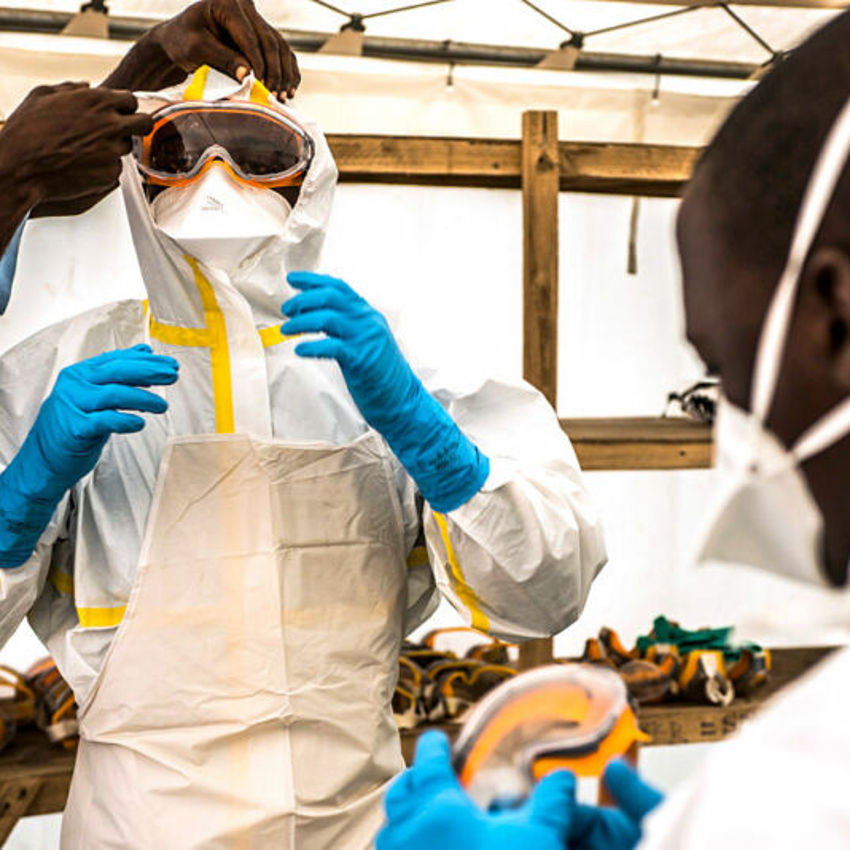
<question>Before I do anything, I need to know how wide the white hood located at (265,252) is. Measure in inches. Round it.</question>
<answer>approx. 8 in</answer>
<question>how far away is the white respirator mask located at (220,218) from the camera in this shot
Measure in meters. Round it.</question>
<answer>approx. 1.71 m</answer>
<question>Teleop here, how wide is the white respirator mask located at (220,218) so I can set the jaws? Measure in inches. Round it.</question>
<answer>approx. 5 in</answer>
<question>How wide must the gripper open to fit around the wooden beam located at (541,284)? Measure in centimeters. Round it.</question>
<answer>approx. 4 cm</answer>
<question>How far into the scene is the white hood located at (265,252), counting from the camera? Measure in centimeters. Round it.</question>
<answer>approx. 175 cm</answer>
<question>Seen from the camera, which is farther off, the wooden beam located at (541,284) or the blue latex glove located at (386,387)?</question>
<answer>the wooden beam</answer>
